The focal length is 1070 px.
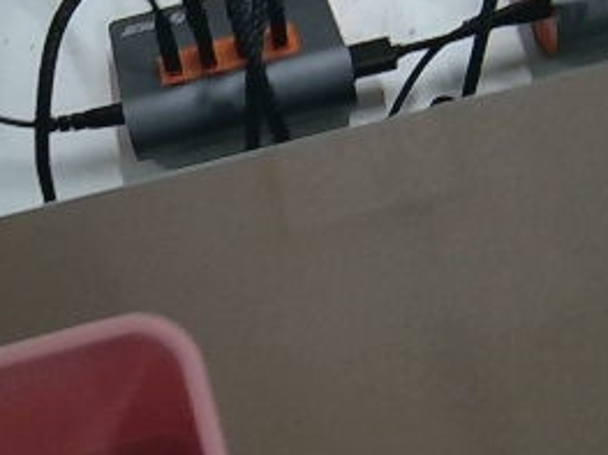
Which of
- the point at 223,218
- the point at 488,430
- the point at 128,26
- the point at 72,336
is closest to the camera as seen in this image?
the point at 72,336

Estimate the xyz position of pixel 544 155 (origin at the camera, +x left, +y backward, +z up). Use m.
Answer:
(-0.074, -0.351, 0.022)

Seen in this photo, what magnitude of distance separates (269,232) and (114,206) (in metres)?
0.051

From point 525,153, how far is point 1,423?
0.184m

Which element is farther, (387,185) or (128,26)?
(128,26)

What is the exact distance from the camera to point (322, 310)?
0.334m

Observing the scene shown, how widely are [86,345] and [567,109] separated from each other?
0.631 ft

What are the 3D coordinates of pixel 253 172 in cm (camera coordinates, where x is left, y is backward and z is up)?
(1.7, -34.9, 1.8)

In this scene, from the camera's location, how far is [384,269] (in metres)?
0.338

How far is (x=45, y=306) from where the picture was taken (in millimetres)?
333

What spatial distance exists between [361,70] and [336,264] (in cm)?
13.4

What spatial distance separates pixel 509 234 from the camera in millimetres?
342

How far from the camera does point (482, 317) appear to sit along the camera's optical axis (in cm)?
33.4

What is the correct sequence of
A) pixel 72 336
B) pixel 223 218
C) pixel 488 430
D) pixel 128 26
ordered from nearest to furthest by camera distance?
pixel 72 336
pixel 488 430
pixel 223 218
pixel 128 26

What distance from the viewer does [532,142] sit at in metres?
0.352

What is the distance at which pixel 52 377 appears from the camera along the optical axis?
24.1cm

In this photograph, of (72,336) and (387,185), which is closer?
(72,336)

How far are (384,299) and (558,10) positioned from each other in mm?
175

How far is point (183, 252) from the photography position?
13.36 inches

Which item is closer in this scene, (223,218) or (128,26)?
(223,218)

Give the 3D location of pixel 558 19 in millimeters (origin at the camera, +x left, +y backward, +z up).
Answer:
(-99, -452, 82)

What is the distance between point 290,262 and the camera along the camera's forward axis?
33.9 cm
